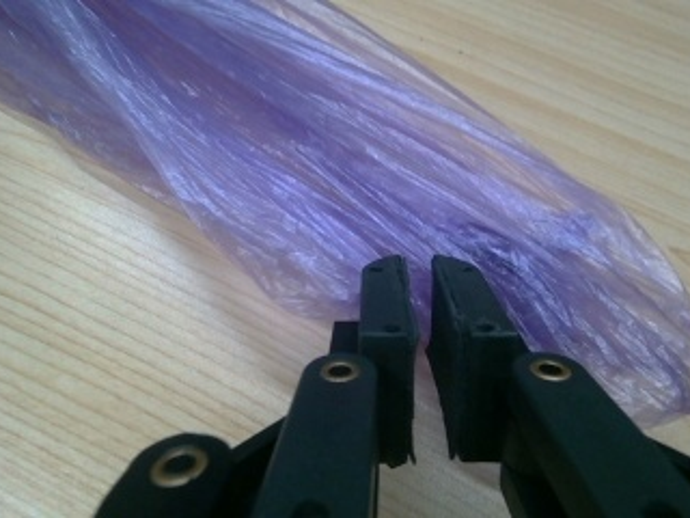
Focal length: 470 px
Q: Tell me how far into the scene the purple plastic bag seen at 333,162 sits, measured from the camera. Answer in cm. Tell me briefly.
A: 14.7 cm.
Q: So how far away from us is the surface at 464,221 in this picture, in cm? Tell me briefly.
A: 13.9 cm.
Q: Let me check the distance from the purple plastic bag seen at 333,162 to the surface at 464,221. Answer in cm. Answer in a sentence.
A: It's about 4.4 cm.
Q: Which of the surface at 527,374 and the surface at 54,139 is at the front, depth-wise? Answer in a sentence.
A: The surface at 527,374 is nearer the lens.
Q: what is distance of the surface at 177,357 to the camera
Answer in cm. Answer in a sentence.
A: It's 12.2 cm away.
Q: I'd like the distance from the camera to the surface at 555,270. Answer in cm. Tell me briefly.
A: Maybe 12.8 cm.
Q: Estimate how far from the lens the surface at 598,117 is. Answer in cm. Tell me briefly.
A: Somewhere near 17.9 cm.
